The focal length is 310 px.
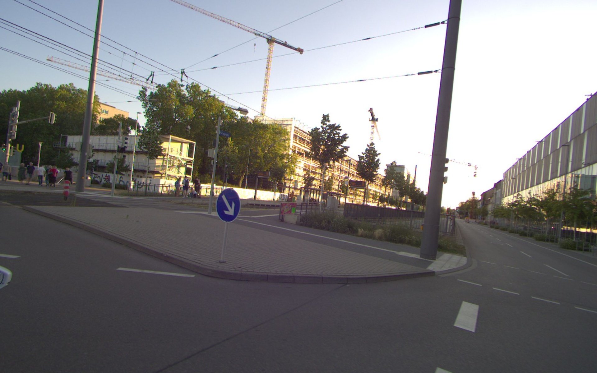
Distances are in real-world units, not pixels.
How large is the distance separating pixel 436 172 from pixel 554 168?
54107 millimetres

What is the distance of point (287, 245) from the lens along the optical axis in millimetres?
8091

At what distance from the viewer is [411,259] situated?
928 centimetres

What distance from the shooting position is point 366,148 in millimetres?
26699

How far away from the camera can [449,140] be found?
31.7 feet

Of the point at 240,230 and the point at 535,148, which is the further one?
the point at 535,148

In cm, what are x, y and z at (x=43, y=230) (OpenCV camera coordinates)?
(-561, 76, 673)

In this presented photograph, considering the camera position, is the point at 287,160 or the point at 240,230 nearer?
the point at 240,230

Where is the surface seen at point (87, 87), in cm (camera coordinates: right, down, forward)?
(-1427, -694, 2063)

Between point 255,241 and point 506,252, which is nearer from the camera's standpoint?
point 255,241

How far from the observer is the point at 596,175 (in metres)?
33.8

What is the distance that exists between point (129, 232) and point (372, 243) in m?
8.32

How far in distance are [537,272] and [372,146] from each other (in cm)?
1770

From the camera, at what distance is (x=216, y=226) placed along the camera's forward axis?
383 inches

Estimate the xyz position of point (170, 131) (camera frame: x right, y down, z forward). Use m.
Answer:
(-27.61, -13.03, 65.50)

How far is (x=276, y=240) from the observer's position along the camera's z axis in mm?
8742

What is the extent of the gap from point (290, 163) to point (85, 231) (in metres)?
63.8

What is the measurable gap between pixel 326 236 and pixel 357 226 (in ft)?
12.8

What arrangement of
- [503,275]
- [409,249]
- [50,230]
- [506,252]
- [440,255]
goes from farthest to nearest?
[506,252], [409,249], [440,255], [503,275], [50,230]

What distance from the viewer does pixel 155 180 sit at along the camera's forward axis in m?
45.1

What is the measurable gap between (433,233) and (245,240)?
5.74 m

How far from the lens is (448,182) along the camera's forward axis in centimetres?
964

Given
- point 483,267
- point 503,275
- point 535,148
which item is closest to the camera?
point 503,275
